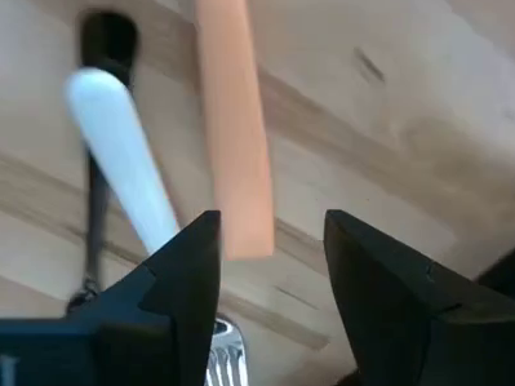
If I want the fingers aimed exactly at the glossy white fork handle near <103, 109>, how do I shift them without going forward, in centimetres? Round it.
left by 5 cm; up by 3 cm
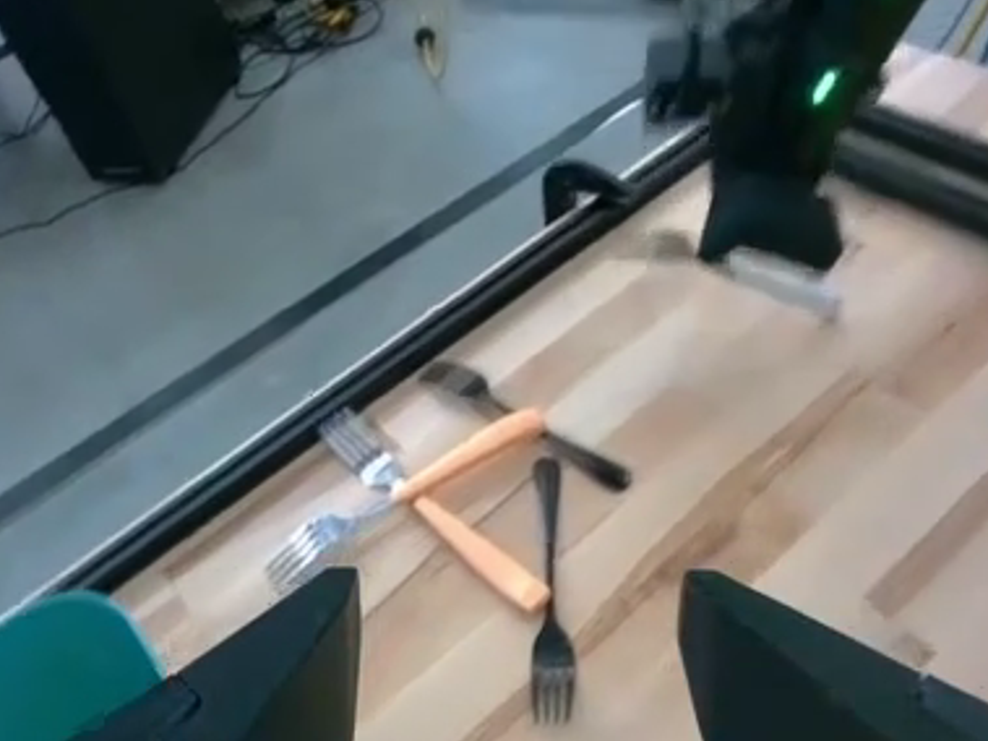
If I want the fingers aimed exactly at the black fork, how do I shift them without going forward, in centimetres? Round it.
right by 5 cm; down by 20 cm
